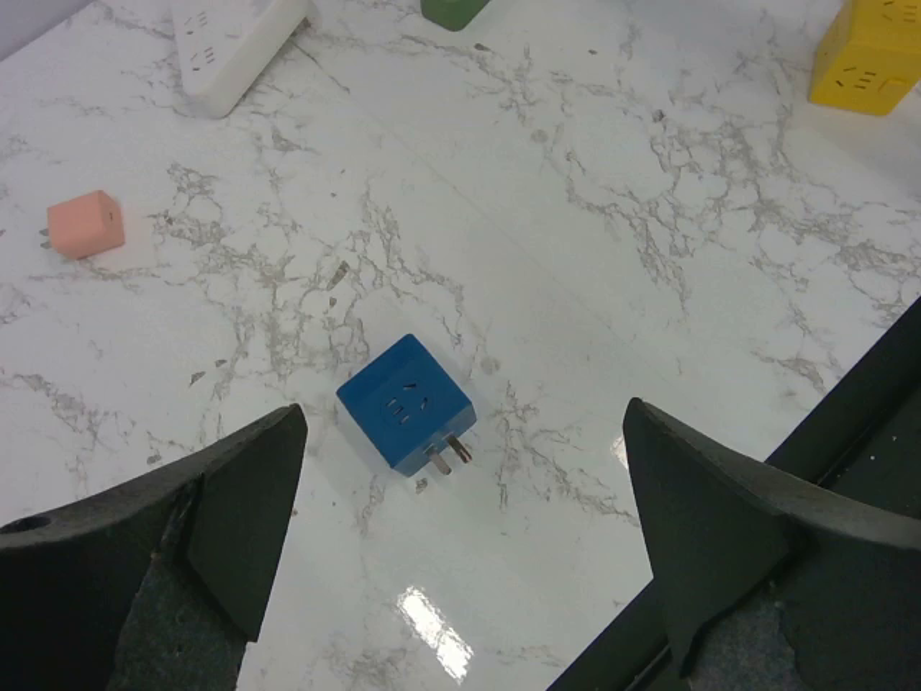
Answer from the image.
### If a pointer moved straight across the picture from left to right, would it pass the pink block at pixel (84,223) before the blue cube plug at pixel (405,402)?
yes

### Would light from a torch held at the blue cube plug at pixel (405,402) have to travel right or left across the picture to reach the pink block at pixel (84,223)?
left

